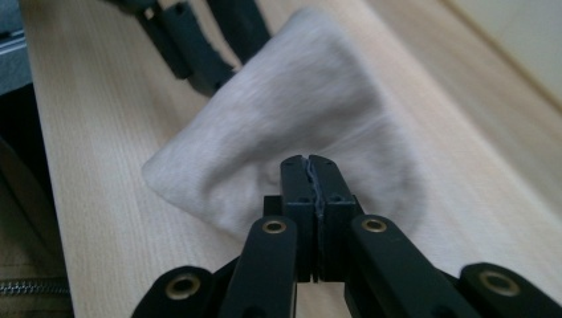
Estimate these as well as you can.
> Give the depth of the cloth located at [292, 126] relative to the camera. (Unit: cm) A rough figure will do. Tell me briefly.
Close to 9 centimetres.
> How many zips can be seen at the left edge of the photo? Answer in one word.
One
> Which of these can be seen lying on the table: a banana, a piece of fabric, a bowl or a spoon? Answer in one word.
Fabric
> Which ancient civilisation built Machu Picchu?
Machu Picchu was built by the Inca in the fifteenth century.
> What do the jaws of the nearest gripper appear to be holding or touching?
The closed jaws are at the grey-beige fabric, but it isn't clear whether they are gripping it.
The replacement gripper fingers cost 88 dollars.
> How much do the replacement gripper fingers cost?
88 dollars
